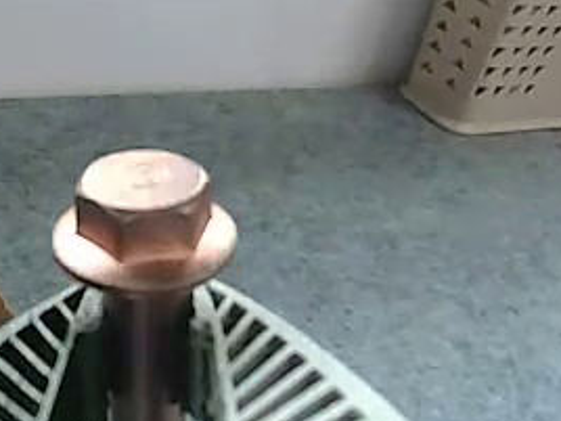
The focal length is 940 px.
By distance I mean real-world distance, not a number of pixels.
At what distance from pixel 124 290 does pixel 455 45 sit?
2.016 feet

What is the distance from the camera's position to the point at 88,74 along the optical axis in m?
0.569

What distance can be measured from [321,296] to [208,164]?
0.389 ft

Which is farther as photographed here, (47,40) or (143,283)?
(47,40)

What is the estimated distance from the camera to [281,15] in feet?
2.068

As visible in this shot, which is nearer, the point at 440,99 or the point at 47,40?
the point at 47,40

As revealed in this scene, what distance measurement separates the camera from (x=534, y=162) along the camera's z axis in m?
0.702

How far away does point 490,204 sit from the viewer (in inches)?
24.67

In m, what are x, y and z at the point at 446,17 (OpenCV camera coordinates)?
(0.119, -0.139, 0.698)

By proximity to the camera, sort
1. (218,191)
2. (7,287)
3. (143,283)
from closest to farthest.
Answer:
(143,283) → (7,287) → (218,191)

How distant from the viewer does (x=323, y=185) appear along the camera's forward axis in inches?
22.80

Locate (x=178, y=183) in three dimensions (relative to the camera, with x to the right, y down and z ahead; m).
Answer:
(-0.013, -0.003, 0.118)

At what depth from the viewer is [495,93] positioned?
706mm

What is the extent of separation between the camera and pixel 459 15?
688 mm

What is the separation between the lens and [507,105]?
725mm

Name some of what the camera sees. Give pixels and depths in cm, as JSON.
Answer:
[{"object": "bolt", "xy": [147, 378], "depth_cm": 12.2}]

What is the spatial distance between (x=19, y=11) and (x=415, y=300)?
0.876 feet

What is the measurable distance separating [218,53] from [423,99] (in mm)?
181
